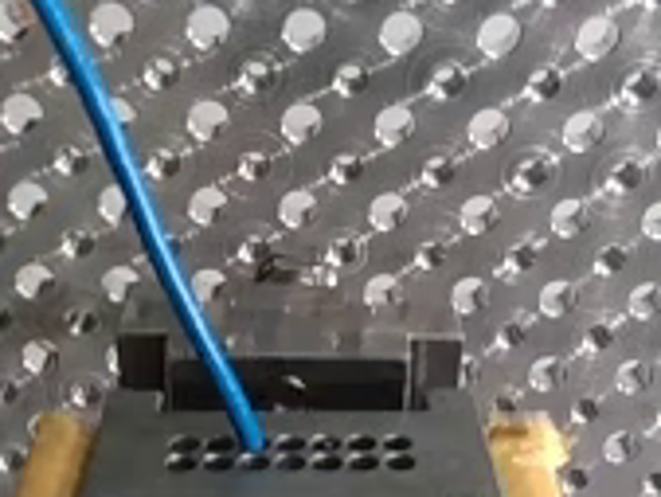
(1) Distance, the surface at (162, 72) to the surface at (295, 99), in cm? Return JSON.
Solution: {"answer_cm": 2.9}
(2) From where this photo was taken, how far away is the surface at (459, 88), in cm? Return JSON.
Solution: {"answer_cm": 25.2}
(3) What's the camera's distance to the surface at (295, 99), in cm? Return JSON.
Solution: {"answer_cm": 25.1}
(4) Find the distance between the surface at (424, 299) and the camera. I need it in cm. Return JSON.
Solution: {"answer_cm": 27.2}
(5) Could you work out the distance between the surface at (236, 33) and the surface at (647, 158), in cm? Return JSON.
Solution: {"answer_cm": 9.2}
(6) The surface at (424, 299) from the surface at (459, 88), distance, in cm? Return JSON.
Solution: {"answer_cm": 5.0}
